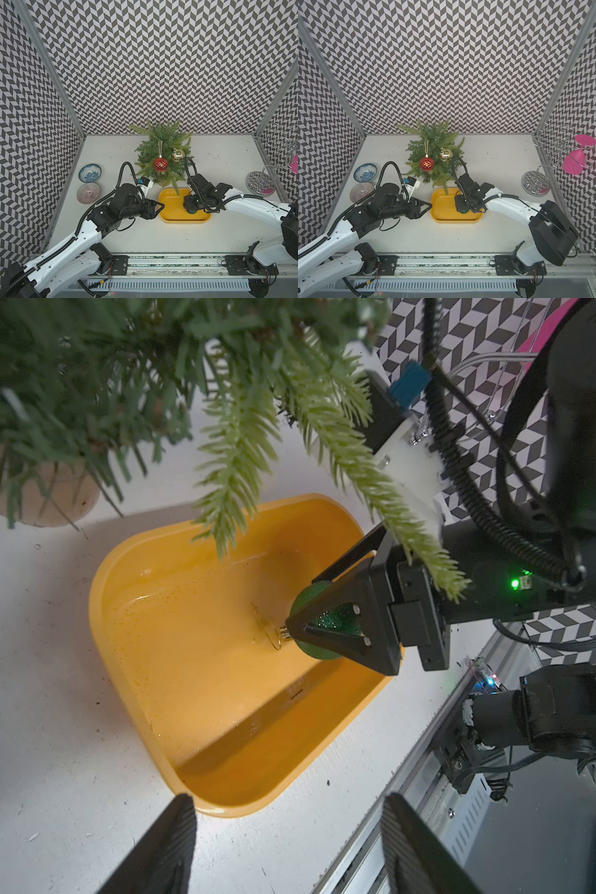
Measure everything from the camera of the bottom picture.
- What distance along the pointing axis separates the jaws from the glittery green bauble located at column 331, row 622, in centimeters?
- Approx. 13 centimeters.
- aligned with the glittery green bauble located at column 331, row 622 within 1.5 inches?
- No.
